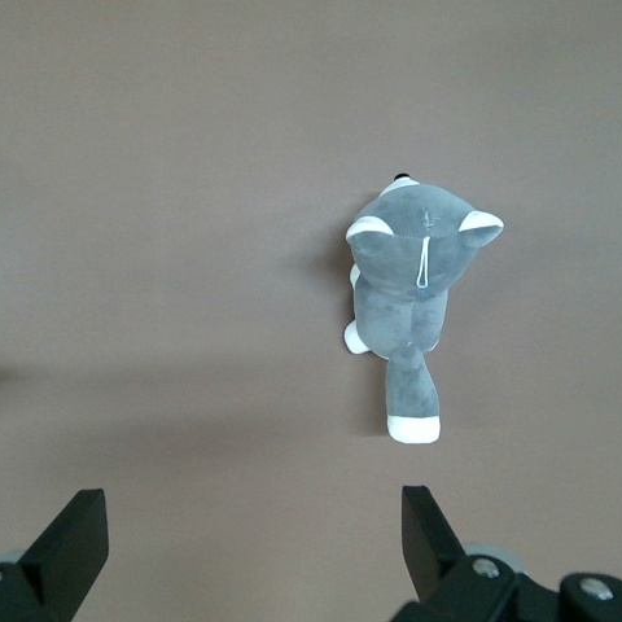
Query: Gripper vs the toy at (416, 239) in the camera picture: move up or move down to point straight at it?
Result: Up
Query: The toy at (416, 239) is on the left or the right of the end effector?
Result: Right
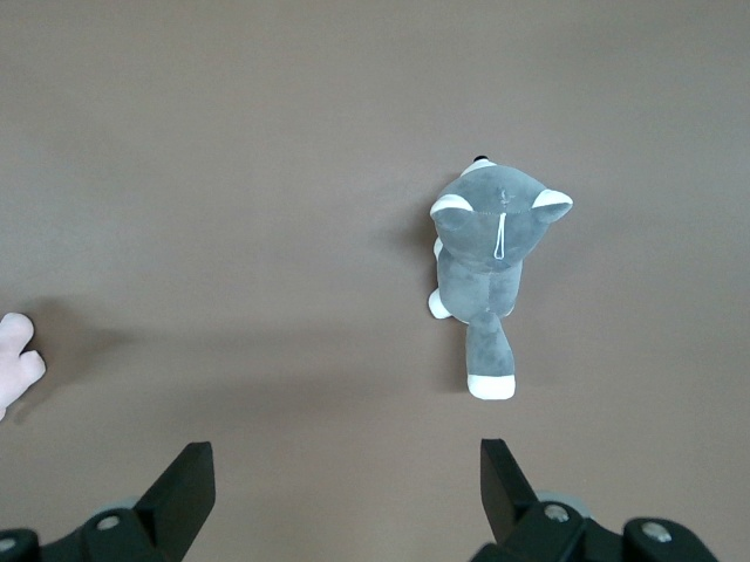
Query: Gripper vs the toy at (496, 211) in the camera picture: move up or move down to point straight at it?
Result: Up
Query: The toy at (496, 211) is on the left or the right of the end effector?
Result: Right
